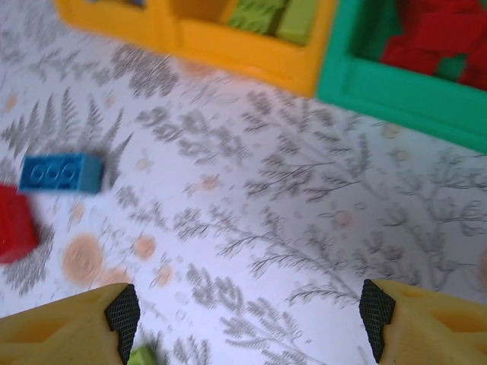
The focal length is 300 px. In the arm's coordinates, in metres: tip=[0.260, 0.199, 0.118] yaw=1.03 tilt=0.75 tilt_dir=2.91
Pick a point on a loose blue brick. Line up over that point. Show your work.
Loose blue brick: at (61, 173)
Spot straight below the gripper: (292, 277)
Gap right in the image ≈ -0.177 m
Gap up in the image ≈ 0.081 m
Image right, in the arm's axes = (cos(yaw), sin(yaw)) = (cos(1.03), sin(1.03)) = (0.515, 0.857)
Image up, in the arm's axes = (-sin(yaw), cos(yaw)) = (-0.857, 0.515)
Move = gap right × image right + gap up × image up = -0.177 × (0.515, 0.857) + 0.081 × (-0.857, 0.515) = (-0.161, -0.110) m
New position = tip + move = (0.260, 0.199) + (-0.161, -0.110) = (0.099, 0.089) m
Length of the move = √((-0.161)² + (-0.110)²) = 0.195 m
Already lined up (within 0.02 m)? 0.195 ≥ 0.02, so no
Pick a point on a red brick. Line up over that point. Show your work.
Red brick: at (14, 224)
Spot straight below the gripper: (292, 277)
Gap right in the image ≈ -0.224 m
Gap up in the image ≈ 0.043 m
Image right, in the arm's axes = (cos(yaw), sin(yaw)) = (cos(1.03), sin(1.03)) = (0.515, 0.857)
Image up, in the arm's axes = (-sin(yaw), cos(yaw)) = (-0.857, 0.515)
Move = gap right × image right + gap up × image up = -0.224 × (0.515, 0.857) + 0.043 × (-0.857, 0.515) = (-0.152, -0.170) m
New position = tip + move = (0.260, 0.199) + (-0.152, -0.170) = (0.108, 0.029) m
Length of the move = √((-0.152)² + (-0.170)²) = 0.228 m
Already lined up (within 0.02 m)? 0.228 ≥ 0.02, so no
